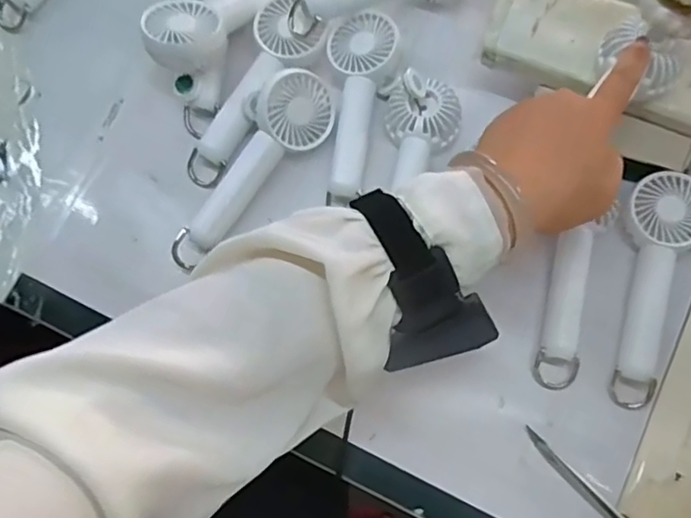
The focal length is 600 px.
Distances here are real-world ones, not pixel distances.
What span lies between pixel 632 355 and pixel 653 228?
0.091 m

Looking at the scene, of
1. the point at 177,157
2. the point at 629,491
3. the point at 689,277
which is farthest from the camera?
the point at 177,157

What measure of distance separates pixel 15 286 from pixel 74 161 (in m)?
0.106

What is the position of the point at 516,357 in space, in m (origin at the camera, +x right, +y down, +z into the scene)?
(0.122, 0.070, 0.407)

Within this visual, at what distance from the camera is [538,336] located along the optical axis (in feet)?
1.336

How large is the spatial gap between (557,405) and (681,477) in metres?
0.091

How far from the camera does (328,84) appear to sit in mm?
487

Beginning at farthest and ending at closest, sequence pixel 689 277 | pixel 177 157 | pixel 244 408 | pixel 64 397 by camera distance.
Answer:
pixel 177 157 → pixel 689 277 → pixel 244 408 → pixel 64 397

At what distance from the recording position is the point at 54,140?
50.4cm

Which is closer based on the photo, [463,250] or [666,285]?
[463,250]

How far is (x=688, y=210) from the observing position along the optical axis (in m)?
0.398

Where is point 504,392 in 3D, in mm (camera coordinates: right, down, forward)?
(112, 94, 403)

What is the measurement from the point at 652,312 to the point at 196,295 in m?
0.298

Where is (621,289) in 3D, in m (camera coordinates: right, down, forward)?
(0.200, 0.023, 0.411)

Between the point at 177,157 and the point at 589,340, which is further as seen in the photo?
the point at 177,157

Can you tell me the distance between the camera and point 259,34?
18.87 inches

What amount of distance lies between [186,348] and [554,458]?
251 mm

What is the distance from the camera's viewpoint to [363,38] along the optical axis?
469mm

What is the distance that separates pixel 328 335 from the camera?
316 mm

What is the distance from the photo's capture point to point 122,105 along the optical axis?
50.2 cm

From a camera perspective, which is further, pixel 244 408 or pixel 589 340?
pixel 589 340

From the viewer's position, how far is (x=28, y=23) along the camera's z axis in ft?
1.763

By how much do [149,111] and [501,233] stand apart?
31.2 centimetres
